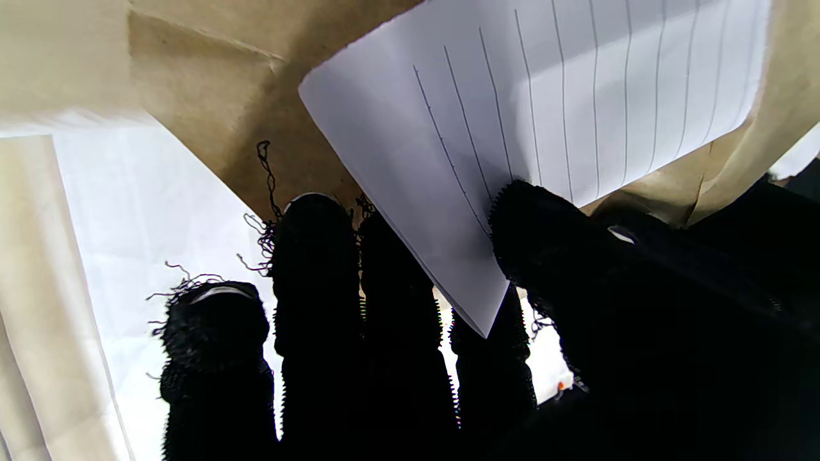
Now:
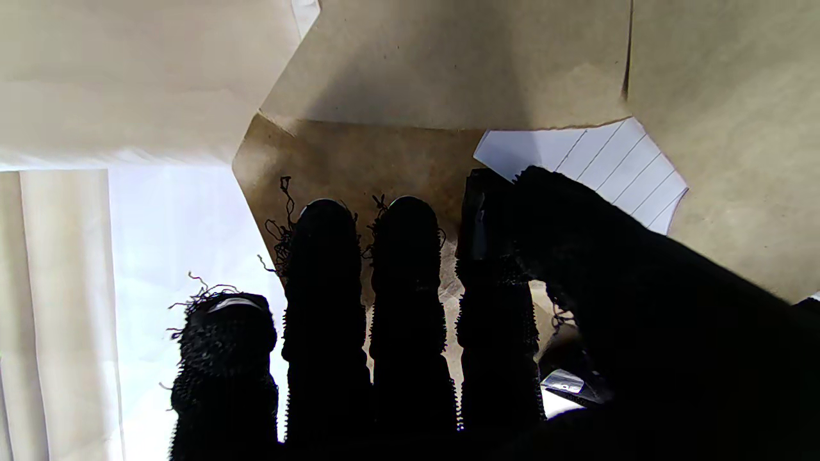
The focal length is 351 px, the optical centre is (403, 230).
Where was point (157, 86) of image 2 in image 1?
[94, 33]
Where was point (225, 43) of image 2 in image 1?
out of view
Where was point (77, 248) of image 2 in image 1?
[32, 225]
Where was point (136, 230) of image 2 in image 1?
[96, 202]
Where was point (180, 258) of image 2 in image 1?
[152, 228]
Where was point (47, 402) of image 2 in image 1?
[31, 385]
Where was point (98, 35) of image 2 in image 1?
out of view
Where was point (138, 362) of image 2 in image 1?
[122, 338]
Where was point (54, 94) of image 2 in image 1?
out of view
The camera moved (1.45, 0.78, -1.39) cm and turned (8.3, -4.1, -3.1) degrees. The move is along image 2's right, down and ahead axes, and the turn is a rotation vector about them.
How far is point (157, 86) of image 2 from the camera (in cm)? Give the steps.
In image 1: (94, 33)
Lens distortion: small
With the camera's turn undone = (94, 33) rotated by (-8.3, 4.1, 3.1) degrees = (162, 90)
Parallax in x = 162 - 157 = 5 px, too small to triangulate
Estimated depth ≈ 39.5 cm
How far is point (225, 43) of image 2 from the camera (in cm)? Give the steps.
In image 1: out of view, so can't triangulate
Estimated depth ≈ 40.9 cm
